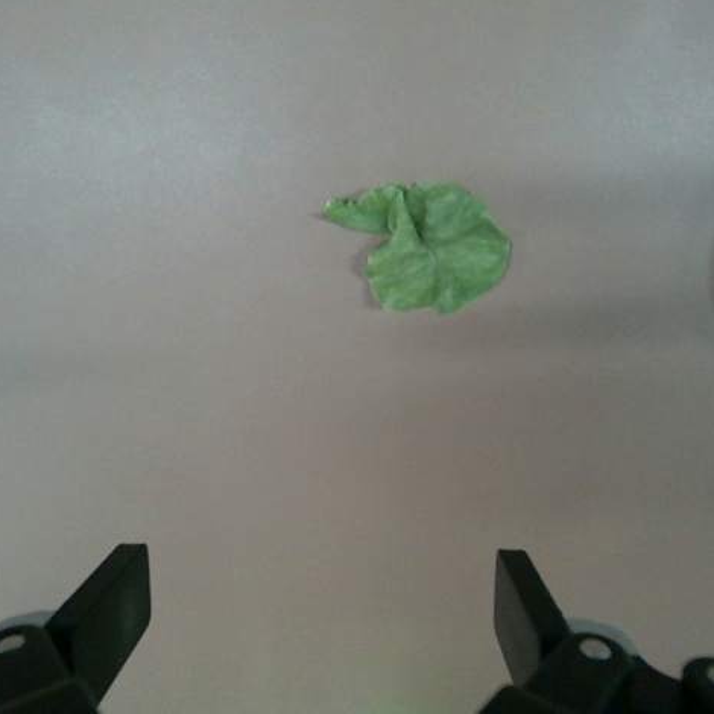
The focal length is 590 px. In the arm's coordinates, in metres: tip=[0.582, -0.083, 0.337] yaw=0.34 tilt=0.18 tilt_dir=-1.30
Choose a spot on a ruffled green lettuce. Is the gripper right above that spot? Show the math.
Ruffled green lettuce: at (427, 246)
Where the gripper would land: (352, 320)
Gap right in the picture ≈ 0.060 m
Gap up in the picture ≈ 0.061 m
Picture right, in the arm's axes = (cos(yaw), sin(yaw)) = (cos(0.34), sin(0.34)) = (0.943, 0.333)
Picture up, in the arm's axes = (-sin(yaw), cos(yaw)) = (-0.333, 0.943)
Move = gap right × picture right + gap up × picture up = 0.060 × (0.943, 0.333) + 0.061 × (-0.333, 0.943) = (0.036, 0.078) m
New position = tip + move = (0.582, -0.083) + (0.036, 0.078) = (0.618, -0.005) m
Length of the move = √(0.036² + 0.078²) = 0.086 m
Lined up (within 0.02 m)? 0.086 ≥ 0.02, so no
